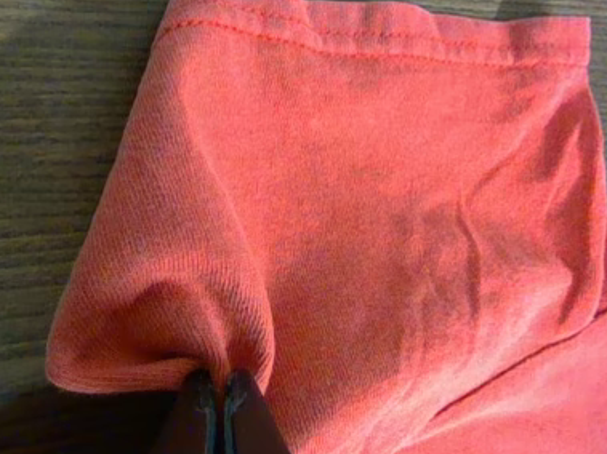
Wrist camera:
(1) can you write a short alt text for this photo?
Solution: a dark gripper pinches a coral-red piece of fabric lying on a wood-grain surface.
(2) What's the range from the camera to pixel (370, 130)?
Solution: 153 millimetres
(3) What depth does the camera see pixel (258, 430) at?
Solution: 70 millimetres
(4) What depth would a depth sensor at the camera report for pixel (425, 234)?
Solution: 165 millimetres
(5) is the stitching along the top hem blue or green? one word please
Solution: red
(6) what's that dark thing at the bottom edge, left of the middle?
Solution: it's the tips of a gripper's two fingers.
